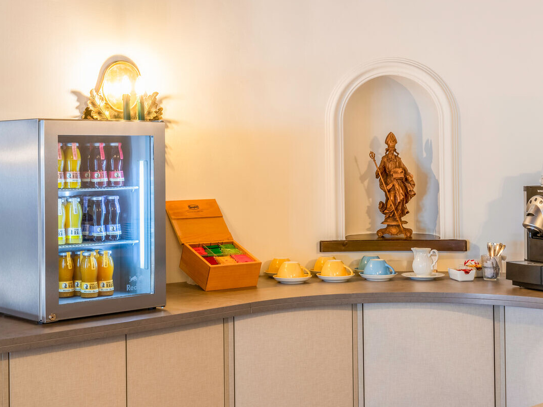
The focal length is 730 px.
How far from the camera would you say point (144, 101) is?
3330 millimetres

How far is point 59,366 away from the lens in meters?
2.55

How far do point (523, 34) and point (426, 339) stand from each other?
5.23 feet

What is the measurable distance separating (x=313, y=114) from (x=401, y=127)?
22.3 inches

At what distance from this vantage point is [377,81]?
4.03 m

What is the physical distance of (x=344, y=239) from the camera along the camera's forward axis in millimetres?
3864

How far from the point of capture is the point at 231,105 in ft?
12.0

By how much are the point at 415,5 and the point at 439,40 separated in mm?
225

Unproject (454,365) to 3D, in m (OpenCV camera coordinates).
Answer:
(0.81, 0.72, 3.22)

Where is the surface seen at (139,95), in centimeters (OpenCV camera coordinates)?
(-61, -49, 337)

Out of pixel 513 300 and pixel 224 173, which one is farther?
pixel 224 173

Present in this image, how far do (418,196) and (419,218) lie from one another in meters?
0.12

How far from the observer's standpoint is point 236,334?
3016 millimetres

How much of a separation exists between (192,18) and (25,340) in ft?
6.00

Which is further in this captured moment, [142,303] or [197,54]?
[197,54]

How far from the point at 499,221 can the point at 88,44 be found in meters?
2.17

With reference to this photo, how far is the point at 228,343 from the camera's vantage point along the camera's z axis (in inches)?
118

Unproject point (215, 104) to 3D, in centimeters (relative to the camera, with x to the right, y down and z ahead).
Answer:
(-28, -49, 363)

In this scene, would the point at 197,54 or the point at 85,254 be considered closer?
the point at 85,254

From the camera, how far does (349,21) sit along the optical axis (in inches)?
150

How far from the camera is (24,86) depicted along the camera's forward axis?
3103 millimetres
